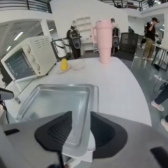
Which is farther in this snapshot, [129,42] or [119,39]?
[119,39]

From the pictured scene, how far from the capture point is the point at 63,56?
269.4 cm

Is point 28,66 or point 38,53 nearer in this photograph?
point 38,53

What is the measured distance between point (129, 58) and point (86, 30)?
269.1 cm

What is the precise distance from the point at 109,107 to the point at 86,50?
146.92 inches

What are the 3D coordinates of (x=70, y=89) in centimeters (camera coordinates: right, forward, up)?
(-5.7, 26.2, -2.5)

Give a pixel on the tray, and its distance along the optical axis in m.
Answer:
(55, 100), 0.229 m

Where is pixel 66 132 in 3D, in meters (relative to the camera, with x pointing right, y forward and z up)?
(-0.028, 0.088, -0.084)

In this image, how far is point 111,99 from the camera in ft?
0.652

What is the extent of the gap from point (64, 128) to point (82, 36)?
372.8 cm

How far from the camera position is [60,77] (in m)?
0.352

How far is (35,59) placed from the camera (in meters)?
0.291

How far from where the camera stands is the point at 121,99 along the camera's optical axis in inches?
7.61

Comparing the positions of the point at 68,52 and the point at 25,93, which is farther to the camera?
the point at 68,52

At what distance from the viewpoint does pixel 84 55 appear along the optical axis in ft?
10.120

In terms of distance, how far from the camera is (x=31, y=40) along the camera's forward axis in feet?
0.764

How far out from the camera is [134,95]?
0.624ft

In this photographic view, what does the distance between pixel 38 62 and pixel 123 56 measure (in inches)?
63.93
